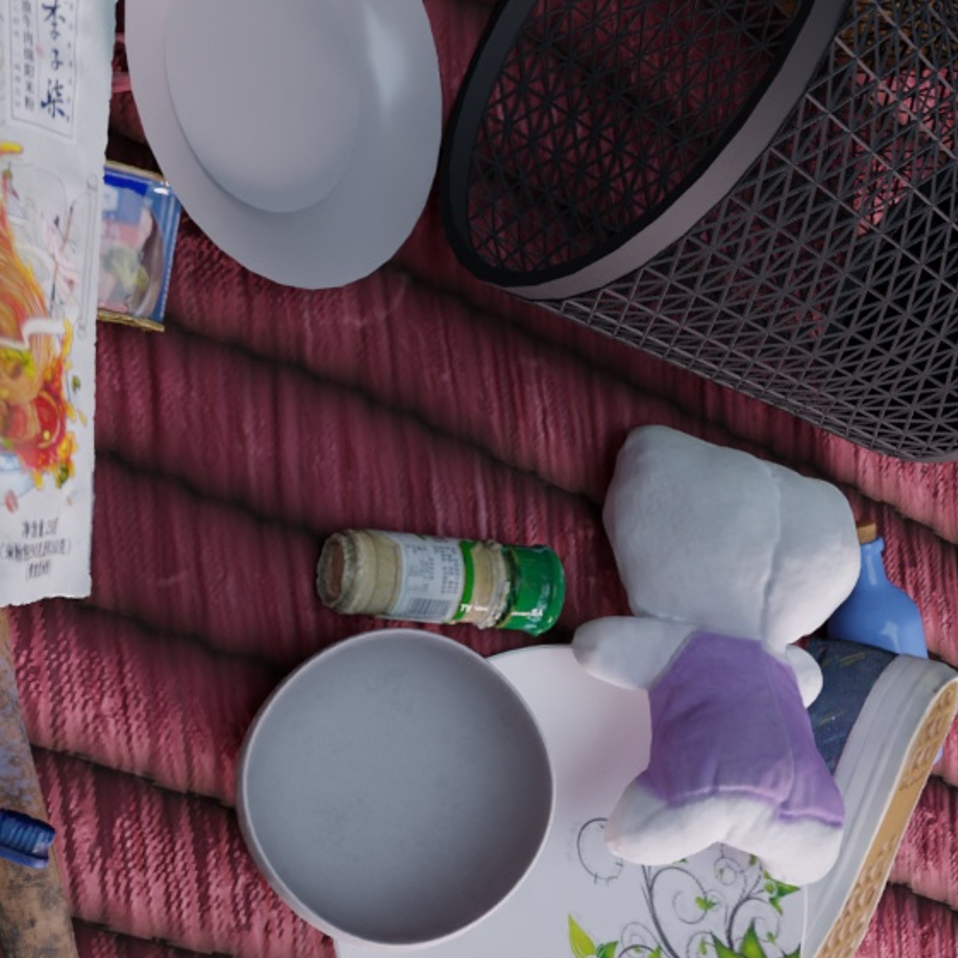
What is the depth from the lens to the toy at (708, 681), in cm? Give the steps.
Opposite edges: (691, 435), (665, 863)
Actual size parallel to the image plane ~ 19.7 cm
Size in the image = sqrt((691 - 665)**2 + (863 - 435)**2) = 429 px
Focal length ~ 1570 px
Distance from the camera = focal length * actual size / size in the image = 1570 * 19.7 / 429 = 72.1 cm
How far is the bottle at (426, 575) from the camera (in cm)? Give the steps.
Opposite edges: (317, 569), (565, 593)
Actual size parallel to the image plane ~ 11.2 cm
Size in the image = sqrt((565 - 317)**2 + (593 - 569)**2) = 249 px
Distance from the camera = focal length * actual size / size in the image = 1570 * 11.2 / 249 = 70.6 cm
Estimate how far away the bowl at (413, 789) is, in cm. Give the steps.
Opposite edges: (236, 789), (553, 787)
Actual size parallel to the image plane ~ 13.7 cm
Size in the image = sqrt((553 - 236)**2 + (789 - 787)**2) = 317 px
Distance from the camera = focal length * actual size / size in the image = 1570 * 13.7 / 317 = 67.9 cm
